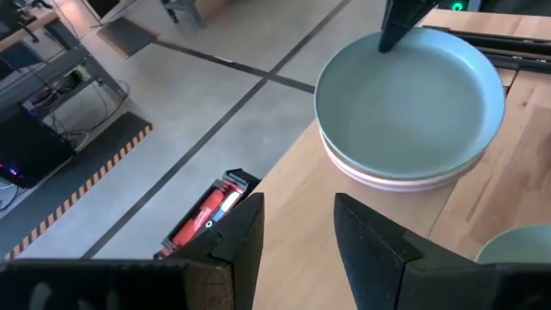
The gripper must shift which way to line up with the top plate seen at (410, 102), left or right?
right
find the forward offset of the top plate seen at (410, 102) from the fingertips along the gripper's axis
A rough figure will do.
0.22 m
